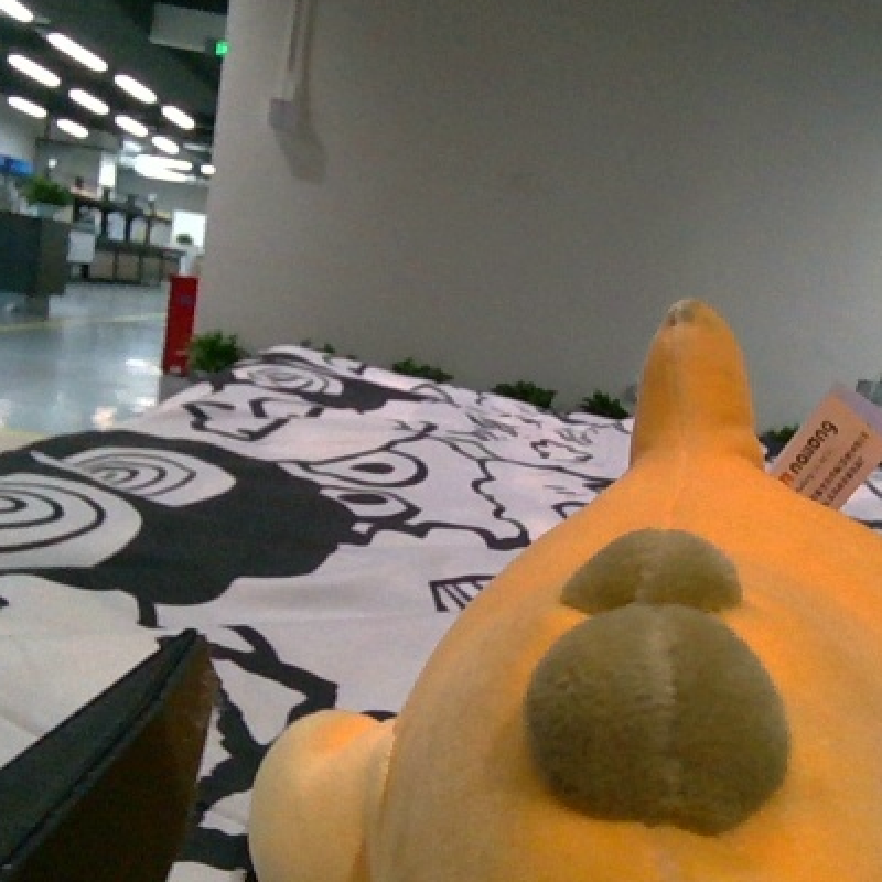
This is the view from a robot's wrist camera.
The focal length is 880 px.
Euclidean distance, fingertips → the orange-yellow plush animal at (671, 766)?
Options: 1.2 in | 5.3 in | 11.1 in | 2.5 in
1.2 in
